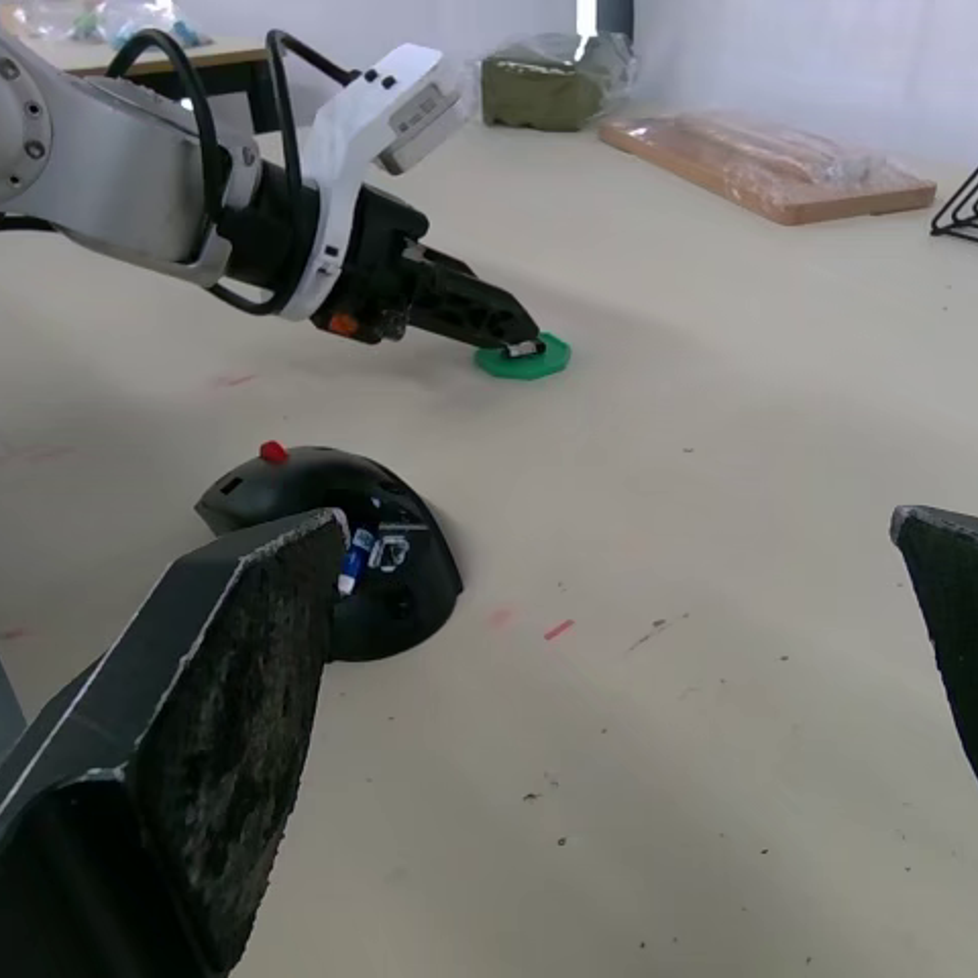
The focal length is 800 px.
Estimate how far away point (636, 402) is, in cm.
35.7
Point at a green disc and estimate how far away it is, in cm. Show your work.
Pixel: (514, 367)
Edge pixels: (486, 370), (569, 348)
Span in pixels = sqrt((569 - 486)^2 + (370 - 348)^2) = 86 px
Physical span: about 4.3 cm
Distance = focal length * physical span / span in pixels = 800 * 4.3 / 86 = 40.0 cm
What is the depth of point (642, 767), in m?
0.201
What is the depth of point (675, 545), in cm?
27.4
